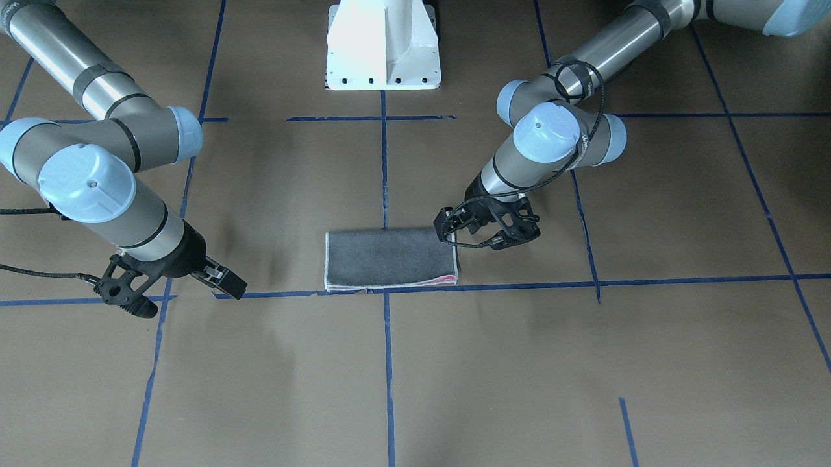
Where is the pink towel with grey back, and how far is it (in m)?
(356, 259), 0.846 m
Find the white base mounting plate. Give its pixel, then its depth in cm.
(371, 44), 99.9 cm
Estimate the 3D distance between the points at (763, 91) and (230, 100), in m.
1.255
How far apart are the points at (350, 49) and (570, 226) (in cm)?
64.6
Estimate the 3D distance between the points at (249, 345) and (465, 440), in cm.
40.2
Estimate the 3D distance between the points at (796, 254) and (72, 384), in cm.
136.8
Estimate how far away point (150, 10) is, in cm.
109.2
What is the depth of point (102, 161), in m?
0.456
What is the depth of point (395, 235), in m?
0.867
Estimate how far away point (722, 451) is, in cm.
74.9
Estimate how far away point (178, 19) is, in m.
1.086
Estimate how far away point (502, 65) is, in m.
1.072
